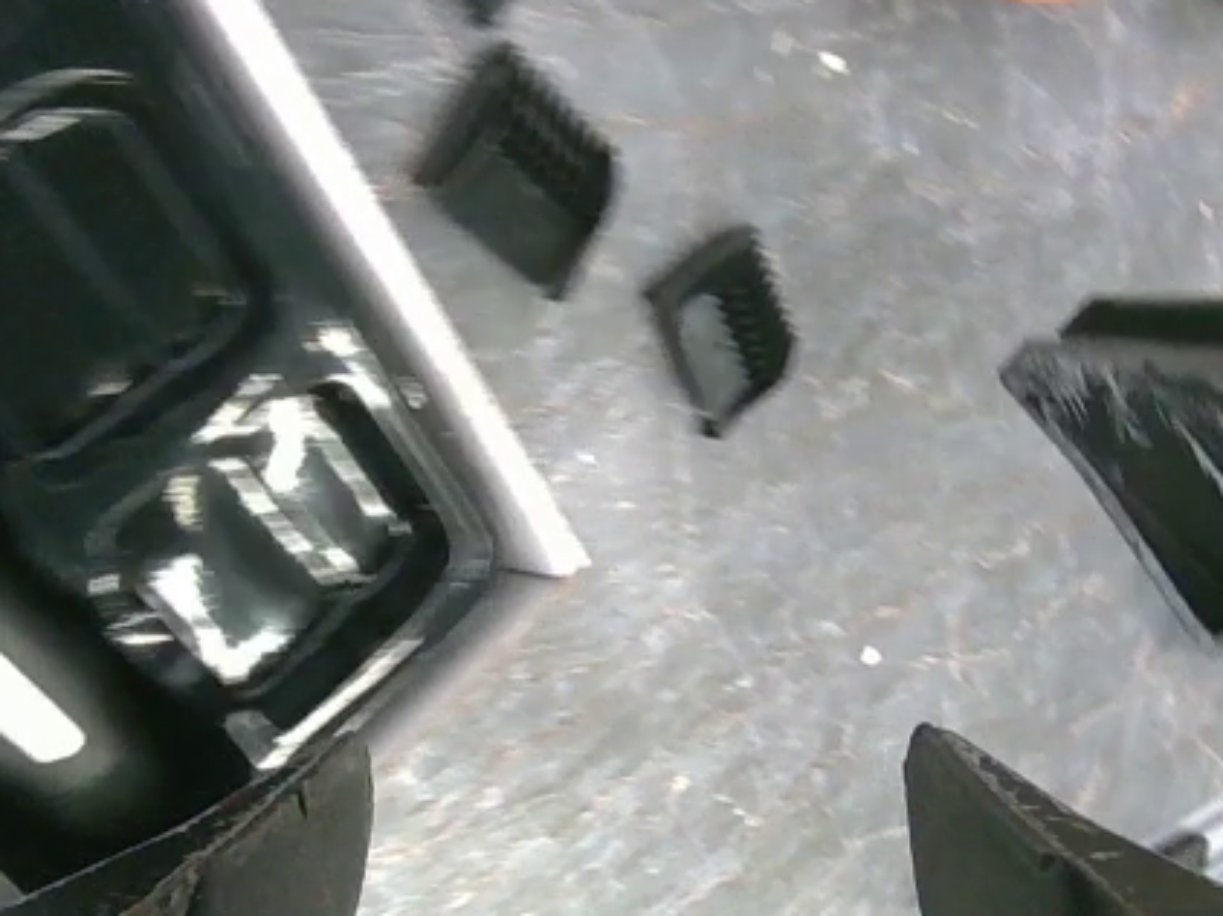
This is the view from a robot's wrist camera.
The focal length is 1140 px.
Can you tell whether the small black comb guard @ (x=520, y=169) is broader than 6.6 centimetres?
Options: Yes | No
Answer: No
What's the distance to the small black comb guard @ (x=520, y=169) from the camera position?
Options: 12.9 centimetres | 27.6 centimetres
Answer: 27.6 centimetres
